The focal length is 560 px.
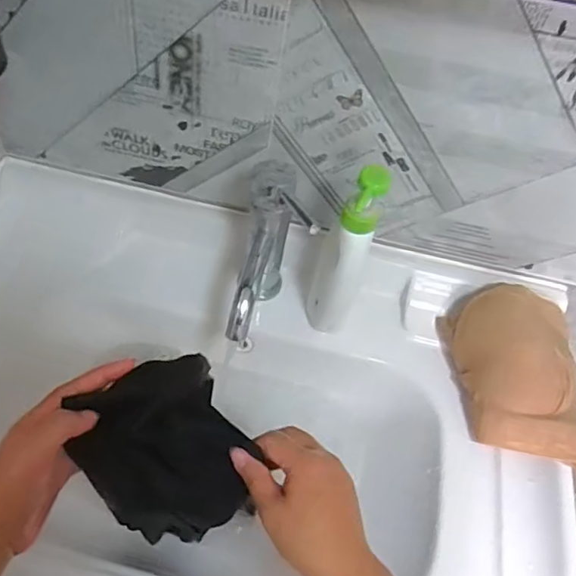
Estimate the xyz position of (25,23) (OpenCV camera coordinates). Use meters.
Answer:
(-0.265, -0.266, 0.554)

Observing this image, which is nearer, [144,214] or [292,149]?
[292,149]

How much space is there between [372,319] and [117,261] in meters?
0.331

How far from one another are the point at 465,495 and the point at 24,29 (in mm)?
647

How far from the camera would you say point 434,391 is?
64.9 cm

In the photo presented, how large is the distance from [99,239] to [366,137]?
1.125 ft

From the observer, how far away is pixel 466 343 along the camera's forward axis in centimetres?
63.7

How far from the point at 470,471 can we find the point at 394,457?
81mm

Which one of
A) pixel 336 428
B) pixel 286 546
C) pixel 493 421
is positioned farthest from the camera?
pixel 336 428

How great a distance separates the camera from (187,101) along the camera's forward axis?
0.592 m

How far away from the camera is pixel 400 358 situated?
0.681 metres

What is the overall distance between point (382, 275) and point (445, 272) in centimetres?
8.5

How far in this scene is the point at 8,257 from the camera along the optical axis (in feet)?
2.082

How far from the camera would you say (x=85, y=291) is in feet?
2.264

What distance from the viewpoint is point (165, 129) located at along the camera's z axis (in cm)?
62.2

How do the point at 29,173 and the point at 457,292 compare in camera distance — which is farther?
the point at 457,292

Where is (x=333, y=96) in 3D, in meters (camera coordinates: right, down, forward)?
(0.043, -0.185, 0.560)

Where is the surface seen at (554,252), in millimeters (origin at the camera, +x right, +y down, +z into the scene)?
(296, -39, 662)

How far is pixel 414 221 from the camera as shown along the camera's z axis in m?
0.659

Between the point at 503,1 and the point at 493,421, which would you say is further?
the point at 493,421

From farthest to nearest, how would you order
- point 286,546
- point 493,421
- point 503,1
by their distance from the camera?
point 493,421
point 503,1
point 286,546

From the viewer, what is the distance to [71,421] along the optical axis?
1.175 feet

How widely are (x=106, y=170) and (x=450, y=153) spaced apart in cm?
39.7
